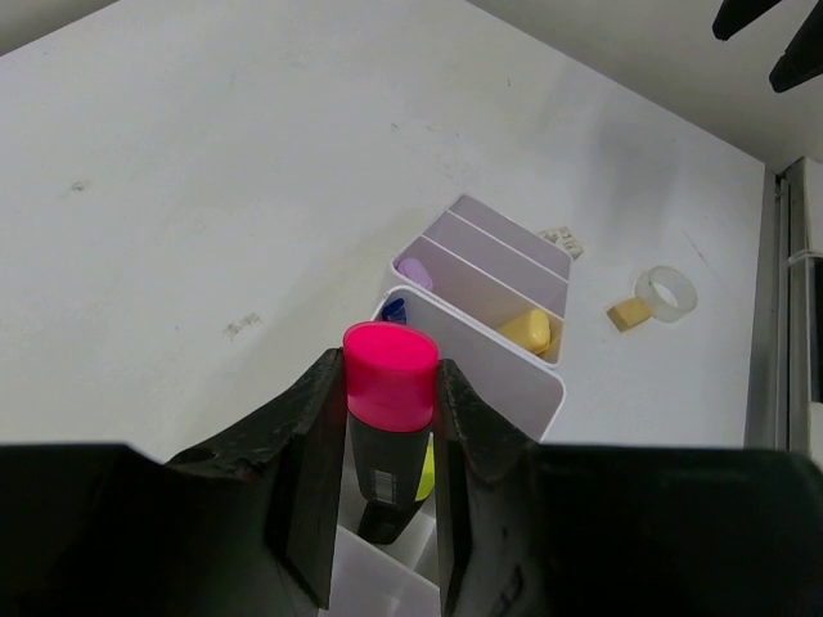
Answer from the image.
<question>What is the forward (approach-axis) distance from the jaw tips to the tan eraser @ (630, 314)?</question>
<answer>~19.5 centimeters</answer>
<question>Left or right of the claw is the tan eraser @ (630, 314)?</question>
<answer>right</answer>
